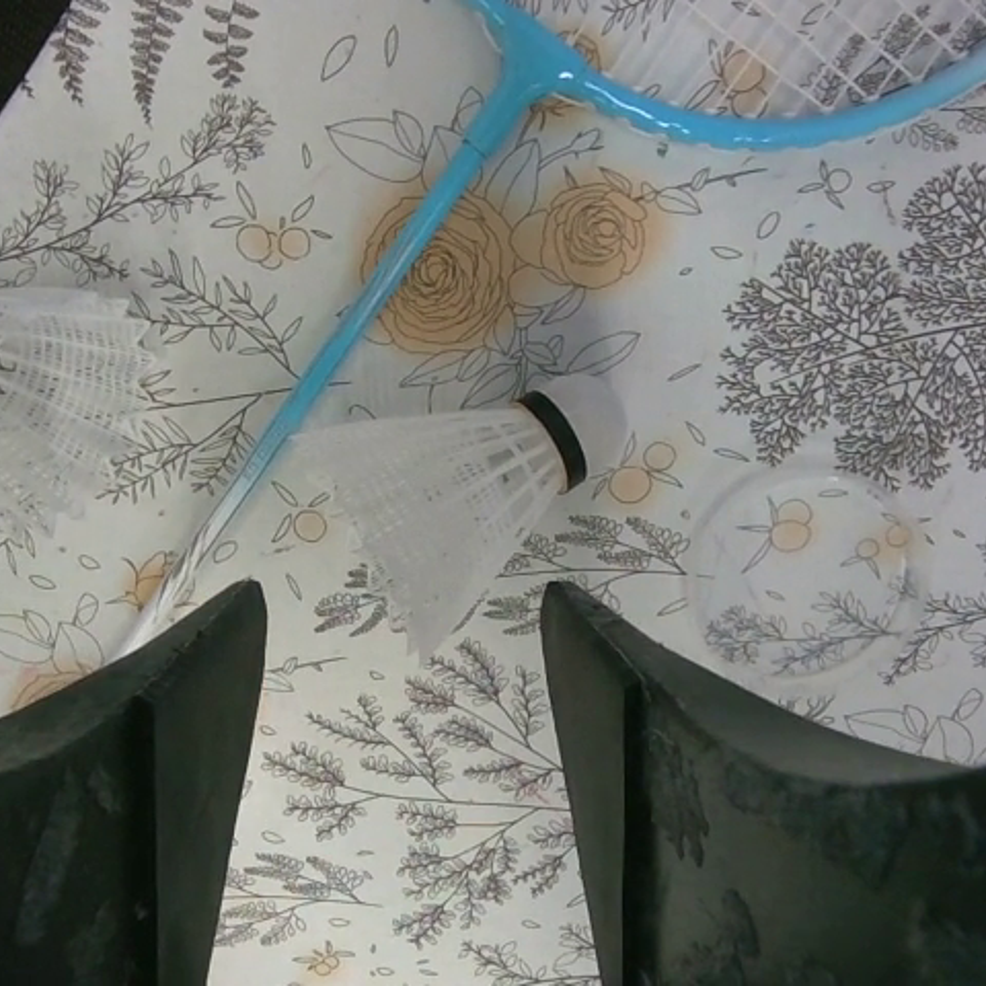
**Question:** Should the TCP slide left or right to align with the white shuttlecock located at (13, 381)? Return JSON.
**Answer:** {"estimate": "left"}

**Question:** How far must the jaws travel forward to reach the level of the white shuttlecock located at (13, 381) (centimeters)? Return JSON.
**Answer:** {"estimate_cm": 8.3}

